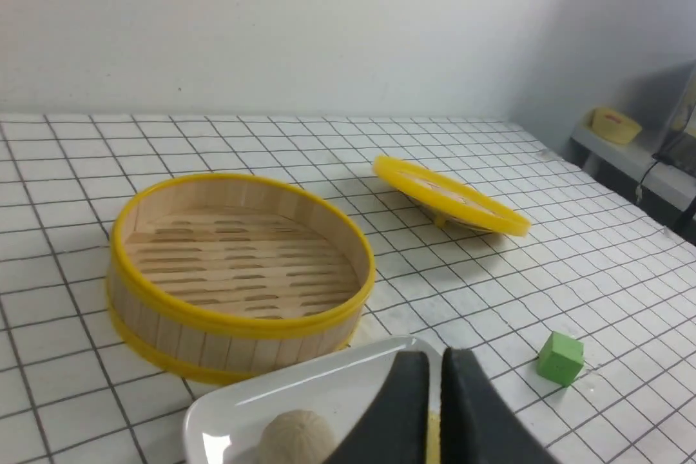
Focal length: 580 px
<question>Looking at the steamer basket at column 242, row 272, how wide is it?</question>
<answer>The steamer basket at column 242, row 272 is roughly 19.5 centimeters across.</answer>
